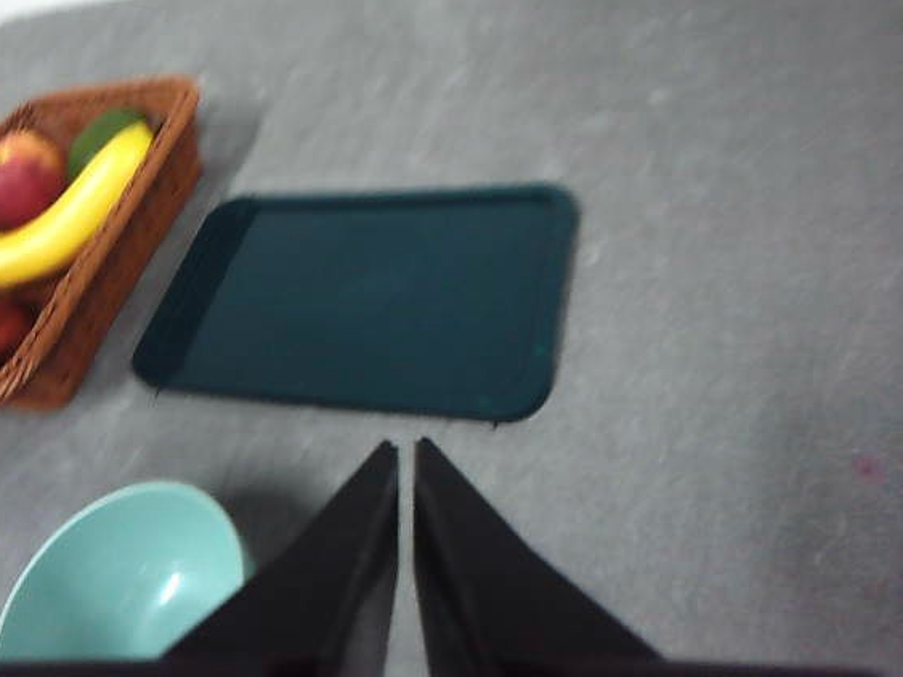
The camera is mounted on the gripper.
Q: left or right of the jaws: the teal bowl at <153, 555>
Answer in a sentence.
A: In the photo, the teal bowl at <153, 555> is found to the left of the gripper.
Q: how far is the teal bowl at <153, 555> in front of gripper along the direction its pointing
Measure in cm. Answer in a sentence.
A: Along the gripper's pointing direction, the teal bowl at <153, 555> lies ahead of the fingertips by 18.9 centimetres.
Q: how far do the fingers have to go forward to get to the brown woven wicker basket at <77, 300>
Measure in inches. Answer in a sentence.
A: Along where the gripper points, the separation between its tips and the brown woven wicker basket at <77, 300> is 12.1 inches.
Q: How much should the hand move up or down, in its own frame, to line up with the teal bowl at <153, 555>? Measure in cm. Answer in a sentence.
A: The up/down offset of the teal bowl at <153, 555> from the tool axis, in the gripper's frame, is 18.6 centimetres down.
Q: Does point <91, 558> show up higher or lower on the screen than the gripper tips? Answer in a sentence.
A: Point <91, 558> is lower in the picture.
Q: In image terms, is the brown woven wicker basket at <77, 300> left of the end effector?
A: Yes
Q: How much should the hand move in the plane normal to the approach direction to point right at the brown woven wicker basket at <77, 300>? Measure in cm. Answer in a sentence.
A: To line the gripper up with the brown woven wicker basket at <77, 300> in its own frame, it should move 19.8 centimetres left and 9.4 centimetres down.
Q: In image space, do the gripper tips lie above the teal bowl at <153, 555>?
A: Yes.
